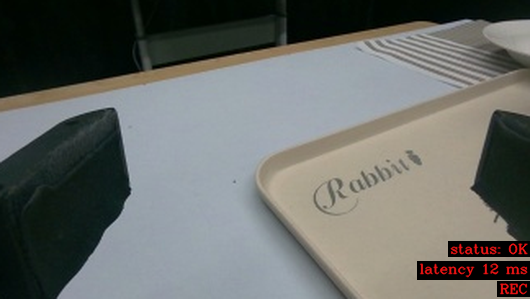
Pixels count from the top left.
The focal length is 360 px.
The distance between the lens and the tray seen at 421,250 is 7.8 inches.
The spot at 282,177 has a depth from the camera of 10.2 inches.
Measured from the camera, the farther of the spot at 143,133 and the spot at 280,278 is the spot at 143,133.
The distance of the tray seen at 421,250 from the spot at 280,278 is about 3.2 inches.
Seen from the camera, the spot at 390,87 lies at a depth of 15.6 inches.
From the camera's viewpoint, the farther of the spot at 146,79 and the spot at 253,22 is the spot at 253,22.
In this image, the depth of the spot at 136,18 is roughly 62.8 inches.
